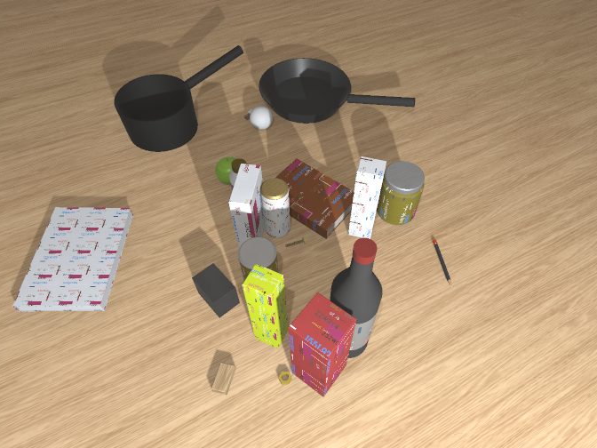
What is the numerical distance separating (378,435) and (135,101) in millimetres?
926

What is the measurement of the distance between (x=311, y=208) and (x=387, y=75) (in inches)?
21.89

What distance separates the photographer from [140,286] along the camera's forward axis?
865 mm

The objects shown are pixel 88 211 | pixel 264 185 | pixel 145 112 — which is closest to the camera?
pixel 264 185

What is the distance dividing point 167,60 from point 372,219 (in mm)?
812

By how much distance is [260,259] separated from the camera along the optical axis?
29.66 inches

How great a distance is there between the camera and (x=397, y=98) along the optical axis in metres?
1.08

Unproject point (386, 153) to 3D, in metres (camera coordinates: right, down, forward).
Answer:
(0.215, -0.173, 1.067)

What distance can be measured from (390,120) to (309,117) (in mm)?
216

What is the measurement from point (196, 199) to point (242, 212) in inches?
9.45

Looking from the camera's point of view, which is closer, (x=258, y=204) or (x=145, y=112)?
(x=258, y=204)

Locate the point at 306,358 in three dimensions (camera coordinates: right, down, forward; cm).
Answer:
(1.2, 19.7, 64.7)

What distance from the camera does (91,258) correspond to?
87.8 cm

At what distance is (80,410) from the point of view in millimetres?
737

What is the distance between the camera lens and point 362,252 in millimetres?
547

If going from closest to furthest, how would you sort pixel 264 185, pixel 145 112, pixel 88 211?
pixel 264 185 < pixel 88 211 < pixel 145 112

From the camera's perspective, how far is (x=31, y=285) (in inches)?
33.28

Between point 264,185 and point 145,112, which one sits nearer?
point 264,185

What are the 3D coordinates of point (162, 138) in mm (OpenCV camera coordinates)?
(-311, -197, 1041)

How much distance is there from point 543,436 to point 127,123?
3.350ft

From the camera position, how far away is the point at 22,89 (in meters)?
1.21

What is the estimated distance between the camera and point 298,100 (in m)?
1.18
